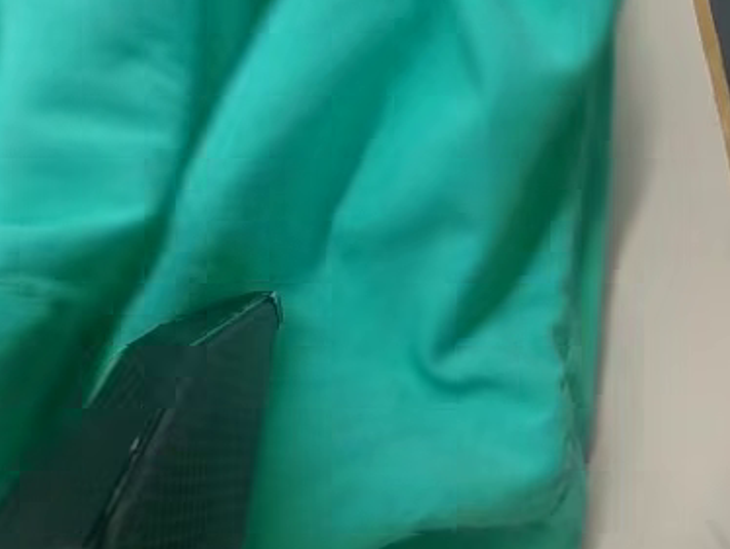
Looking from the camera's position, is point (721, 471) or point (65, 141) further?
point (721, 471)

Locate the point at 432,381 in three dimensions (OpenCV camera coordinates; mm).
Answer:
(9, 15, 105)

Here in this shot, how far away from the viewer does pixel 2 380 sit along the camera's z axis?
0.280 ft

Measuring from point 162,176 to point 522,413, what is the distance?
0.181ft

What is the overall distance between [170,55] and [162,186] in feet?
0.06

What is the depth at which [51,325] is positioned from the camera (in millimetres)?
88

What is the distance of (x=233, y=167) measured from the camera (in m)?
0.10

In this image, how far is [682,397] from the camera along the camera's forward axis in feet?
0.43

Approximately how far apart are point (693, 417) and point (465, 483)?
5.4cm

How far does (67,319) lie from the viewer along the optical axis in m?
0.09

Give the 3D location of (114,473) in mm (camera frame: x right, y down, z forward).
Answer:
(-20, 16, 65)

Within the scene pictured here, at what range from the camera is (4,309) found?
8.5cm

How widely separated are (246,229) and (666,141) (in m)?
0.09

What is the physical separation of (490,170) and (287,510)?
5.1 centimetres

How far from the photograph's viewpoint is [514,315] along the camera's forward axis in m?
0.11

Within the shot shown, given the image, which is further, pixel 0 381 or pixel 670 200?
pixel 670 200

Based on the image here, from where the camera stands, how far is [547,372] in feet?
0.35

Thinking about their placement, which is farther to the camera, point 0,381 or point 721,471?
point 721,471

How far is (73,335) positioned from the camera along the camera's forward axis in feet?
0.30

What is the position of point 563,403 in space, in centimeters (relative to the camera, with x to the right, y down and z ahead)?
(2.8, 1.8, 10.6)
